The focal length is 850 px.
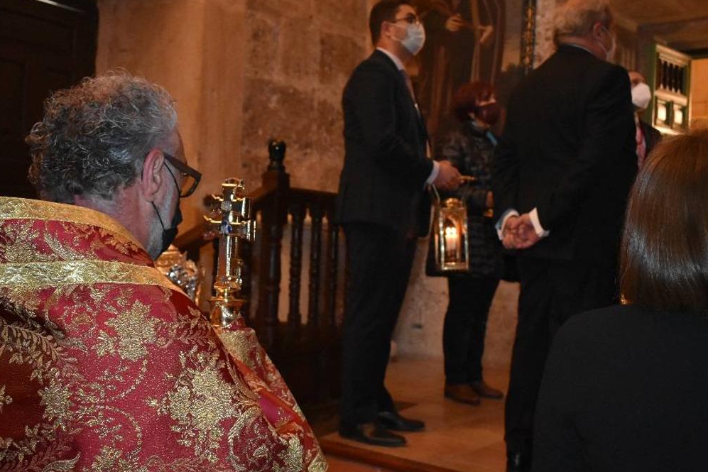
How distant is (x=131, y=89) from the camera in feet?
5.31

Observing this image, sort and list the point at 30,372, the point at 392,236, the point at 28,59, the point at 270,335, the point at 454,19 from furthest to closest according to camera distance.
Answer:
the point at 454,19
the point at 28,59
the point at 270,335
the point at 392,236
the point at 30,372

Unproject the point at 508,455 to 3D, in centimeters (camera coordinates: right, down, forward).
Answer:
(59, 85, 327)

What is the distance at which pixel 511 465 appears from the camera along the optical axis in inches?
128

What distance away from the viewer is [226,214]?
2170 millimetres

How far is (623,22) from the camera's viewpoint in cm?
599

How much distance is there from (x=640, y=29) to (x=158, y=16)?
3.40 m

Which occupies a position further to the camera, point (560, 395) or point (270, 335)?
point (270, 335)

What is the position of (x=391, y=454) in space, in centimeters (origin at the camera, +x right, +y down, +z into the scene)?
(16, 91, 351)

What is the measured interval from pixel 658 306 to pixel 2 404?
1059 mm

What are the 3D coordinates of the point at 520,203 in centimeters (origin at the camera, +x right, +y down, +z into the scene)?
(64, -12, 323)

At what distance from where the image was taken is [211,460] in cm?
135

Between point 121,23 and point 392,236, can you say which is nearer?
point 392,236

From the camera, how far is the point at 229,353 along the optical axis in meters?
1.44

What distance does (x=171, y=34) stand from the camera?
534cm

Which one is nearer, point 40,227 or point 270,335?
point 40,227

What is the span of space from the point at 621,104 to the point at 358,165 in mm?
1129

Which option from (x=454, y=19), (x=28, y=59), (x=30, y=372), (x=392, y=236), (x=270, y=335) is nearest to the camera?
(x=30, y=372)

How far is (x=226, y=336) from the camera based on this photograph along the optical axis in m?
1.91

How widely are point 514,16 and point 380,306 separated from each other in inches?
121

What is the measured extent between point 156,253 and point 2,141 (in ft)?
12.4

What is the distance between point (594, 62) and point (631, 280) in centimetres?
187

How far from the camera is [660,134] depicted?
13.1 feet
